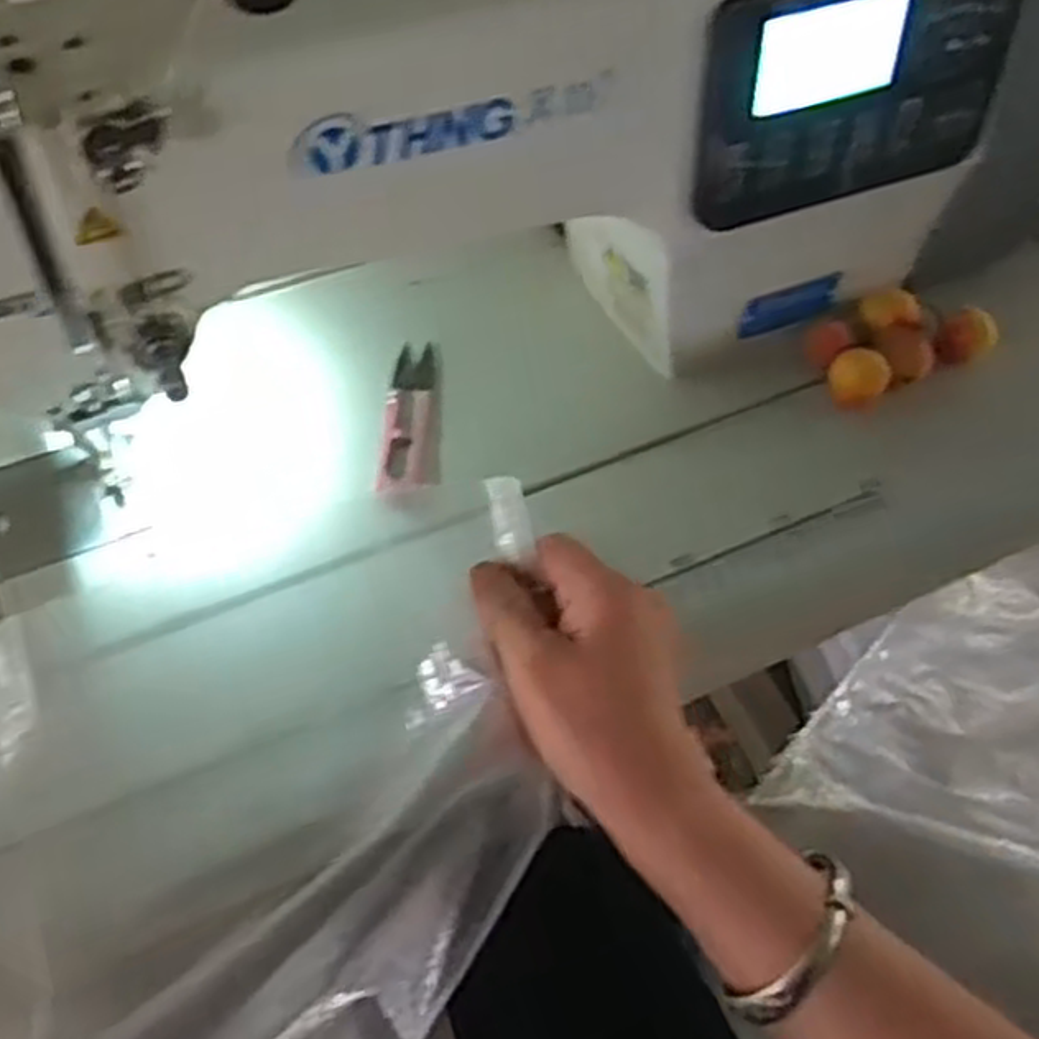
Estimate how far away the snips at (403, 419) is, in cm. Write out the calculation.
Edge pixels: (406, 345), (405, 493)
Actual size ≈ 7.4 cm
Size in the image = √((406 - 405)² + (493 - 345)²) = 148 px
Focal length ≈ 1140 px
Depth = focal length × actual size / size in the image = 1140 × 7.4 / 148 = 57.0 cm
